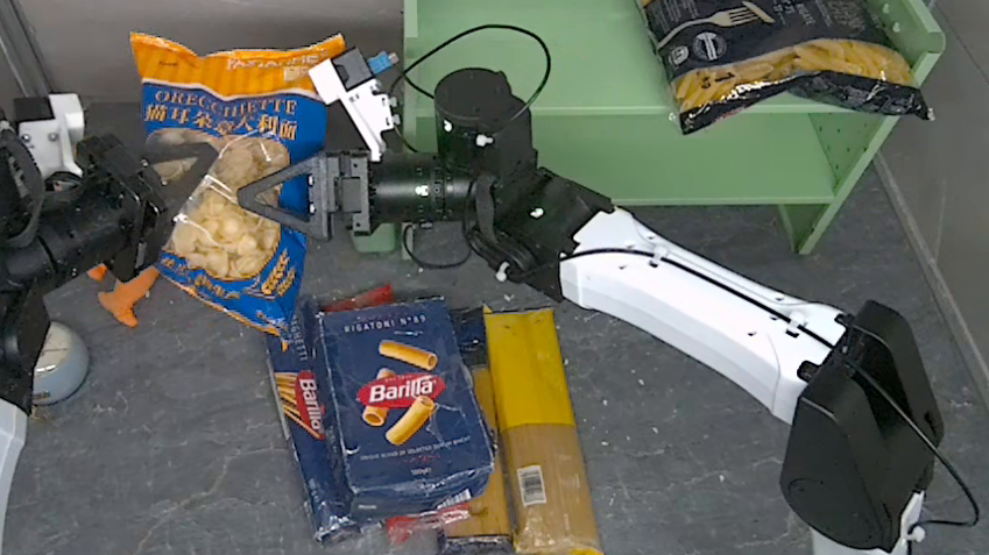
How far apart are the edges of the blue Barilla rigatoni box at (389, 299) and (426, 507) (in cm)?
21.2
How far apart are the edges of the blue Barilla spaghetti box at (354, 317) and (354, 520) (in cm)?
20.0
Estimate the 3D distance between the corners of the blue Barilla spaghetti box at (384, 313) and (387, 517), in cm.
20.3
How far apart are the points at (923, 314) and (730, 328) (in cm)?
64.8
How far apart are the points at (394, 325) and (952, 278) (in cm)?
73.7
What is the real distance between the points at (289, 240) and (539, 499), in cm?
38.2
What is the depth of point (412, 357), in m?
0.876
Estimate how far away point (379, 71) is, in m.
0.675
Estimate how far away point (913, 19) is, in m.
0.817
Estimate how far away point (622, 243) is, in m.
0.587
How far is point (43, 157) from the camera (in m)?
0.612
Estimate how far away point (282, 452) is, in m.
0.890
